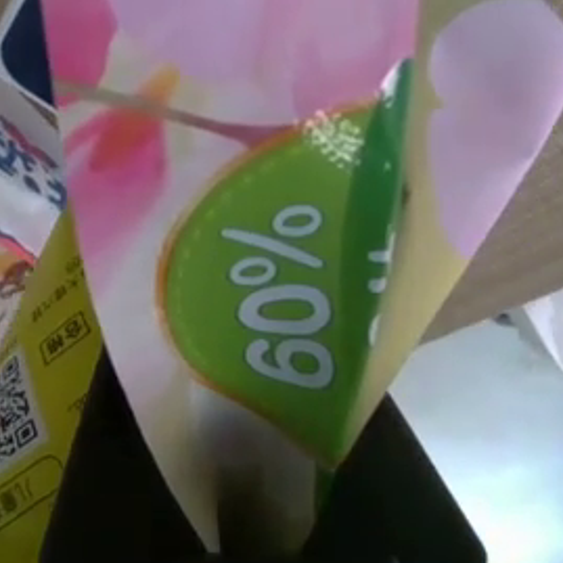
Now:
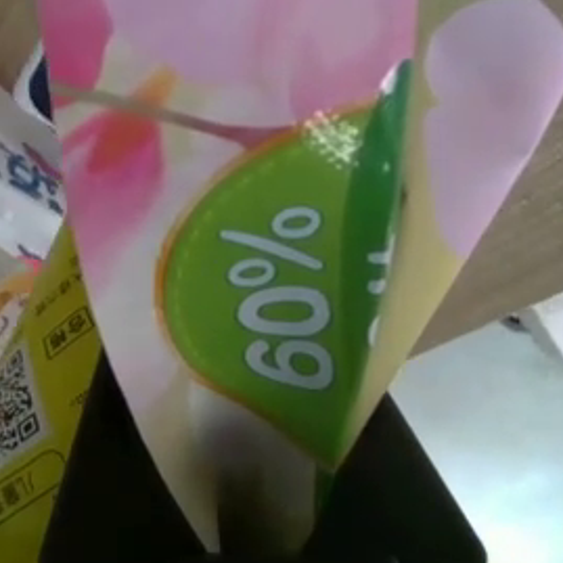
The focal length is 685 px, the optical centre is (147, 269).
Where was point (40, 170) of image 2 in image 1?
[17, 145]
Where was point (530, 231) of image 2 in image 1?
[537, 221]
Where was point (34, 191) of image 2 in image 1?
[8, 166]
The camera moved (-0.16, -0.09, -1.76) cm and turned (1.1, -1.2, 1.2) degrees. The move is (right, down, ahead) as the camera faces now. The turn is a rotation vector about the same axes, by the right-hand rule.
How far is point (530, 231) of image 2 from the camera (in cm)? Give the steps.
Match in image 1: (537, 221)
Lens distortion: small
Without the rotation = (537, 221) rotated by (-1.1, 1.2, -1.2) degrees = (555, 225)
Disparity in x = 555 - 530 = 25 px
Pixels from centre = 555 - 147 = 408 px
Depth = (focal length * move right - pixels from centre * move ahead) / disparity = (685 * (-0.16) - 408 * (-1.76)) / 25 = (-109.6 - (-718.08)) / 25 = 608.48 / 25 = 24.3 cm
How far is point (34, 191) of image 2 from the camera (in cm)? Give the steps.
Match in image 1: (8, 166)
Lens distortion: small
Without the rotation = (8, 166) rotated by (-1.1, 1.2, -1.2) degrees = (21, 183)
Disparity in x = 21 - 34 = -13 px
Pixels from centre = 21 - 147 = -126 px
Depth = (focal length * move right - pixels from centre * move ahead) / disparity = (685 * (-0.16) - (-126) * (-1.76)) / (-13) = (-109.6 - 221.76) / (-13) = -331.36 / (-13) = 25.5 cm
